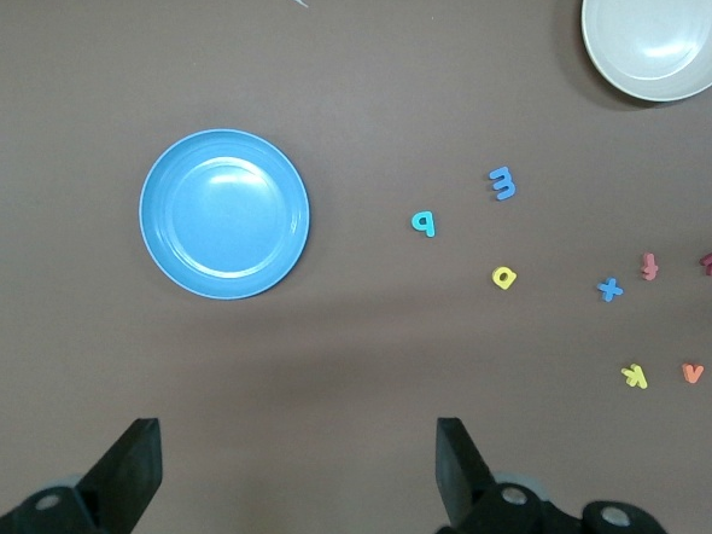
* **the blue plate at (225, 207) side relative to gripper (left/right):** Left.
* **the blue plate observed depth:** 55.7 centimeters.
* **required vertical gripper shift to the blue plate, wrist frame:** Up by 8.0 centimeters.
